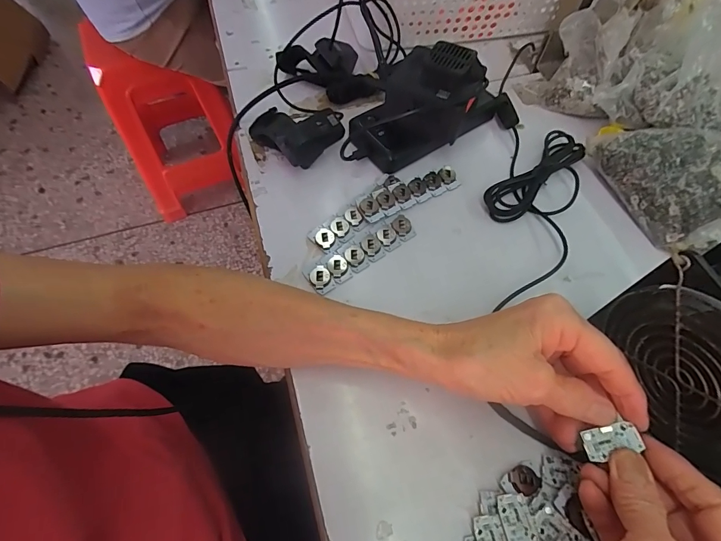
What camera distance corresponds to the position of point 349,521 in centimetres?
24.2

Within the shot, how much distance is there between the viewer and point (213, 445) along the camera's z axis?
18.46 inches

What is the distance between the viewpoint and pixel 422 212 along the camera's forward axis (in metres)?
0.361

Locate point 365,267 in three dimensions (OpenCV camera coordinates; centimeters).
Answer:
(0.4, -0.2, 33.3)

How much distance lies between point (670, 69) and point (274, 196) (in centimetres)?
40.4

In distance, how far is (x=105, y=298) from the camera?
0.816 ft

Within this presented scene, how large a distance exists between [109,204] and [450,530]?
5.271 feet

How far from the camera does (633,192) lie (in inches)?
13.88

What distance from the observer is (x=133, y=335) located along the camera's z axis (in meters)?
0.275

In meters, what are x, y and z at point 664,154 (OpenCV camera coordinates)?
(0.271, -0.104, 0.342)

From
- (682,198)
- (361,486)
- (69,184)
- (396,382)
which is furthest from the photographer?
(69,184)

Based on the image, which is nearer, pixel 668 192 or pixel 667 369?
pixel 667 369

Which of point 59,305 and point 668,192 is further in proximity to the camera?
point 668,192

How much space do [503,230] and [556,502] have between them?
21.5 centimetres

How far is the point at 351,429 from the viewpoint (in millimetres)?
270

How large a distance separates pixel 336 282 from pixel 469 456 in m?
0.163

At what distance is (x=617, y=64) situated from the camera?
0.399m

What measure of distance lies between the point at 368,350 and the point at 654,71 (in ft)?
1.294

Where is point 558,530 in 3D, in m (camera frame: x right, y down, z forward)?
(0.120, 0.157, 0.232)

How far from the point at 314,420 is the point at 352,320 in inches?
3.24

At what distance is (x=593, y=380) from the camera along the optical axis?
23.6 centimetres

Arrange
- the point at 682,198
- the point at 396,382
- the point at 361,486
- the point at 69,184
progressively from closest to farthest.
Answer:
the point at 361,486
the point at 396,382
the point at 682,198
the point at 69,184

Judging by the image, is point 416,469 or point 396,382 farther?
point 396,382
